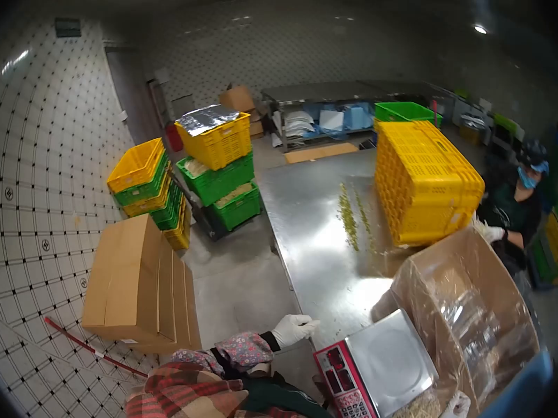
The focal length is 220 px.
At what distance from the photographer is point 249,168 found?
179.5cm

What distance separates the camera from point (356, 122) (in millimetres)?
3220

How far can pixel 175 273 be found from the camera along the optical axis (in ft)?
4.40

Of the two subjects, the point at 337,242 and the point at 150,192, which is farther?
the point at 150,192

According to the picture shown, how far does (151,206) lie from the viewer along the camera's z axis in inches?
57.82

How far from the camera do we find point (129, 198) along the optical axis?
1.38 meters

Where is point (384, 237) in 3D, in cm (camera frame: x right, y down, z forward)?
(48.7, 13.1, 90.6)

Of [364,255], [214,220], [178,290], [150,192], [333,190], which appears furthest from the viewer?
[214,220]

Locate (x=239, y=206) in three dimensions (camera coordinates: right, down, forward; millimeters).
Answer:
(-330, -18, 1771)

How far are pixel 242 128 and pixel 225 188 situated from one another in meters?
0.53

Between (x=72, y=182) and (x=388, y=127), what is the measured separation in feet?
5.81

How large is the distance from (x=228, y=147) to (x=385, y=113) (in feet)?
4.27

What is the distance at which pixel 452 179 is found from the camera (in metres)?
0.56

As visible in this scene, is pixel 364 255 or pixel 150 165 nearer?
pixel 364 255

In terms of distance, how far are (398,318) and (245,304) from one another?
1.22 metres

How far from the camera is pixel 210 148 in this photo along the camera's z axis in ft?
4.36

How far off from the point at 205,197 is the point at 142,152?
818 millimetres

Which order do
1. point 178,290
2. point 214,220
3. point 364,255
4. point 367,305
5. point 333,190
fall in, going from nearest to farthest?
1. point 367,305
2. point 364,255
3. point 333,190
4. point 178,290
5. point 214,220

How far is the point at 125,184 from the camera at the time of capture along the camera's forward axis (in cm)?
130.9

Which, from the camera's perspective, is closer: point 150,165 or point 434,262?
point 434,262

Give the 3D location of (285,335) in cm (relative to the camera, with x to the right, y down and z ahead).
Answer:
(1.7, 28.5, 42.2)

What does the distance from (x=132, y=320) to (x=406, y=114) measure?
2435 millimetres

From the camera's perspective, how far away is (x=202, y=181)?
1497 mm
